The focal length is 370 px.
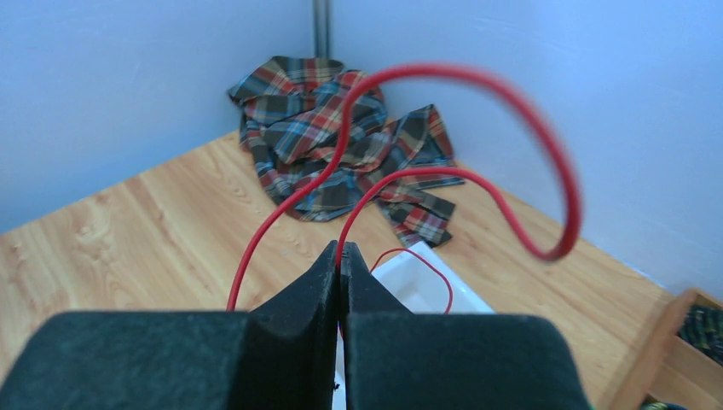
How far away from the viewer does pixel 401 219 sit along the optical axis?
1.780ft

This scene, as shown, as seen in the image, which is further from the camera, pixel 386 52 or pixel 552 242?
pixel 386 52

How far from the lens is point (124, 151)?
0.606m

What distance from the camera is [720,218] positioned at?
1.340ft

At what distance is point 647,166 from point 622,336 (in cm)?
20.8

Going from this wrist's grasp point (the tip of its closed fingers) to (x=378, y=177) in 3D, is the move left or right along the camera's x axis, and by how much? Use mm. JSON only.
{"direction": "right", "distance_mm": 37}

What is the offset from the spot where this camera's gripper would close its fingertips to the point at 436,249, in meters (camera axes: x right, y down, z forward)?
(0.118, 0.047, 0.373)

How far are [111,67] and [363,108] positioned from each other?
1.271 ft

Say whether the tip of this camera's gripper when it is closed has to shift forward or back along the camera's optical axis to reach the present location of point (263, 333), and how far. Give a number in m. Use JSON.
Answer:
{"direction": "back", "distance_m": 0.111}

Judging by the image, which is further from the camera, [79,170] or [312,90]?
[312,90]

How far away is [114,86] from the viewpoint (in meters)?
0.544

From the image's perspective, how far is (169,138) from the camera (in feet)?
2.126

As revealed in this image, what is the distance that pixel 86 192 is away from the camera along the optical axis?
0.602 metres

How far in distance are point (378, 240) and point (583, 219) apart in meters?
0.300

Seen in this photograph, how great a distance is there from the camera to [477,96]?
1.849 ft

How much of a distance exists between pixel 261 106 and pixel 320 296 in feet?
1.998

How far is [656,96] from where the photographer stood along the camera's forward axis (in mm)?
397

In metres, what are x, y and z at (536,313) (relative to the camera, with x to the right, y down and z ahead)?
(0.226, 0.140, 0.461)

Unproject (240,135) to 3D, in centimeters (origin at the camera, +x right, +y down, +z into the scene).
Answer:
(-21.0, -12.1, 65.6)

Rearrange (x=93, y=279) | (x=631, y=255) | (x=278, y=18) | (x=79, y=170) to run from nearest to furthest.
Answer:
(x=93, y=279) → (x=631, y=255) → (x=79, y=170) → (x=278, y=18)

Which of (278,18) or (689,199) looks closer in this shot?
(689,199)

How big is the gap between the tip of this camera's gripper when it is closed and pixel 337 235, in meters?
0.386

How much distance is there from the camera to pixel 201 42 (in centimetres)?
59.5

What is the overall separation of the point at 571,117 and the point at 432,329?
1.752ft

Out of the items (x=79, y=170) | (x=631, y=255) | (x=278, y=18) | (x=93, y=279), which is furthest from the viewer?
(x=278, y=18)

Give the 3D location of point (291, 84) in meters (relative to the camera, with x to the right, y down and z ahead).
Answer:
(-0.124, -0.219, 0.679)

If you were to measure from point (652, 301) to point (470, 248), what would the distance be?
0.241 metres
